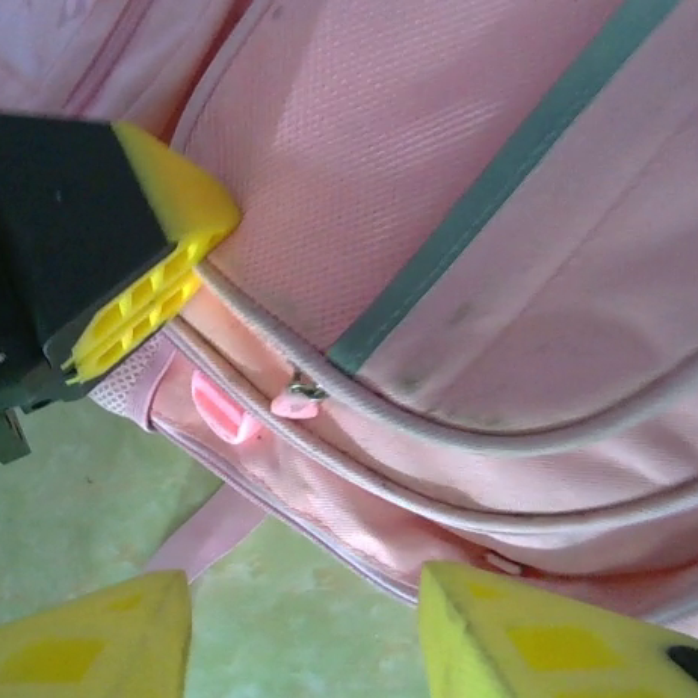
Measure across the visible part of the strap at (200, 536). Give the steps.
Physical size ≈ 2.2 cm
Opposite edges: (186, 522), (221, 558)
Size in the image = √((221 − 186)² + (558 − 522)²) = 50 px
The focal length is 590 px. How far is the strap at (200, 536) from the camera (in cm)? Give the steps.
Distance = focal length × physical size ÷ size in the image = 590 × 2.2 ÷ 50 = 26.0 cm
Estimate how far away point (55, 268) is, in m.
0.123
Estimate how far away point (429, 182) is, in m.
0.139
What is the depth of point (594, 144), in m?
0.119
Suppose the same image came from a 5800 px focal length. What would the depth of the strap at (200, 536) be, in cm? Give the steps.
Distance = focal length × physical size ÷ size in the image = 5800 × 2.2 ÷ 50 = 255.2 cm
